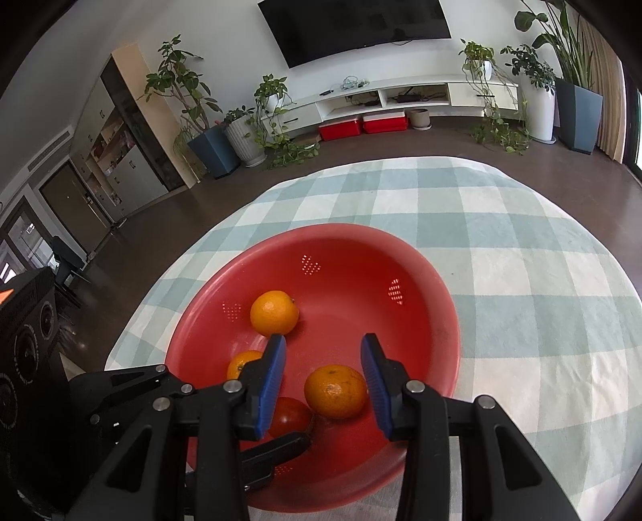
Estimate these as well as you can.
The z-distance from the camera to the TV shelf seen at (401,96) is 140cm.
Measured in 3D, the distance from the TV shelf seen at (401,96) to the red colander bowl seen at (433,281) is 194cm.
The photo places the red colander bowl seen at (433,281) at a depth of 12cm.
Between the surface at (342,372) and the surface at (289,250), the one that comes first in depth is the surface at (342,372).
